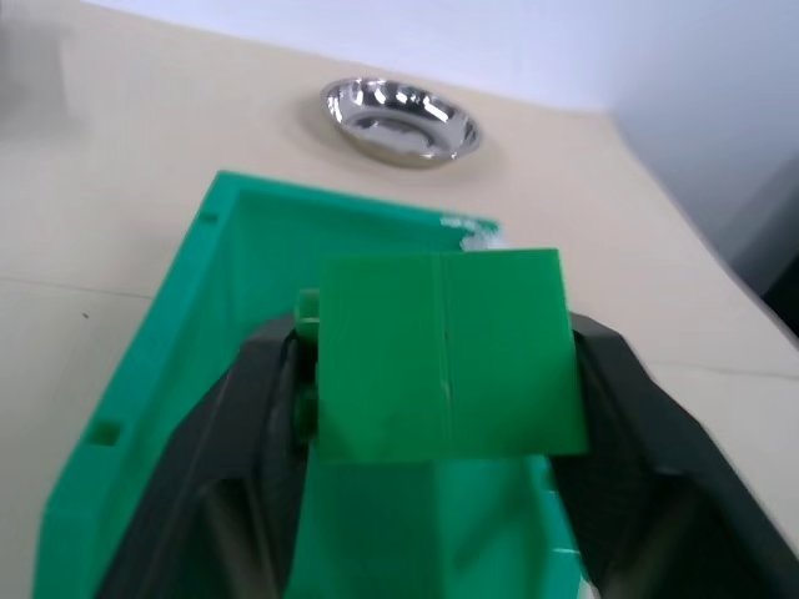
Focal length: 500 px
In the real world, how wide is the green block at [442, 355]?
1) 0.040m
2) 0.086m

1

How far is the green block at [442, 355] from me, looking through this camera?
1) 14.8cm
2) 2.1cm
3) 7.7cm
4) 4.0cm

3

